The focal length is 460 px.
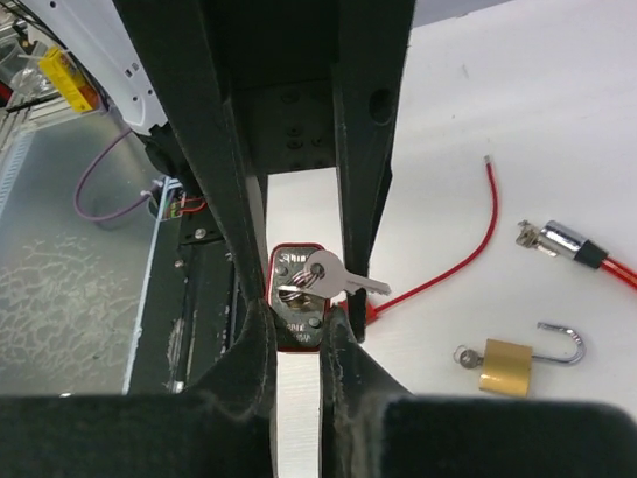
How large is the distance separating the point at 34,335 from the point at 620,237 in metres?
0.717

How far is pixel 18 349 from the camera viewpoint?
0.601 m

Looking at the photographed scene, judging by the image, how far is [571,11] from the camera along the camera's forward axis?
64.3 centimetres

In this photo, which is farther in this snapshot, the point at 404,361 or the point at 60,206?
the point at 60,206

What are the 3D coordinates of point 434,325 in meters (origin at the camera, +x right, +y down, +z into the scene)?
(0.117, 0.088, 0.461)

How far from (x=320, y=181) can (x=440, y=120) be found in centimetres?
17.5

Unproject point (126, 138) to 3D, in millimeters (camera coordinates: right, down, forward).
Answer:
(-333, -175, 788)

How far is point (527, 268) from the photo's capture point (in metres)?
0.466

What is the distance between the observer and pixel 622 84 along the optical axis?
55.4cm

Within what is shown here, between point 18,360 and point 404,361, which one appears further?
point 18,360

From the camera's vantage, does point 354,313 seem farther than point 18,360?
No

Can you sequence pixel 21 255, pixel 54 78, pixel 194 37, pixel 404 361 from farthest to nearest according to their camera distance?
pixel 54 78 > pixel 21 255 > pixel 404 361 > pixel 194 37

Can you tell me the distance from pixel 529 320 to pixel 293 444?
42.0 centimetres

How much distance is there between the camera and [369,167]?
0.141 metres

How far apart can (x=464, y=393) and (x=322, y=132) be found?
334 mm

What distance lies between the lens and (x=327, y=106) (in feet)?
0.532

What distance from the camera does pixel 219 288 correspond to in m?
0.561

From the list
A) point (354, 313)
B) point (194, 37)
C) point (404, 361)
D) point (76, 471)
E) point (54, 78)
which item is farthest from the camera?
point (54, 78)

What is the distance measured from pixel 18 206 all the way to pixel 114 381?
43.7 centimetres

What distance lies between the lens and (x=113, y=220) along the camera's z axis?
68.3 cm

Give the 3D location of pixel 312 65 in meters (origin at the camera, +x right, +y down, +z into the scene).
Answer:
(-0.002, -0.054, 0.146)

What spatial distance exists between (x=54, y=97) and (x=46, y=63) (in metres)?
0.166

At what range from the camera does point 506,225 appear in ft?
1.636
